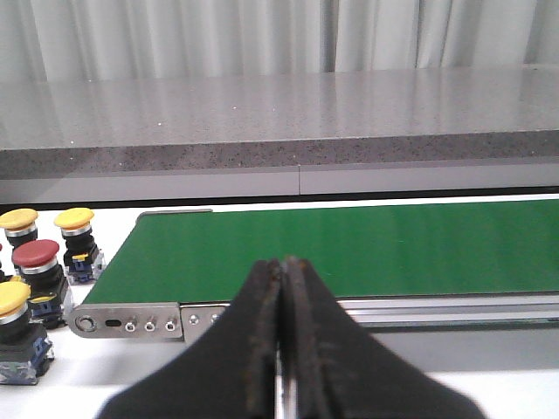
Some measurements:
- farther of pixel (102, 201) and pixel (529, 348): Pixel (102, 201)
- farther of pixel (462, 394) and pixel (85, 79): Pixel (85, 79)
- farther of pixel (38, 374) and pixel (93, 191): Pixel (93, 191)
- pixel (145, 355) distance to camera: 359 mm
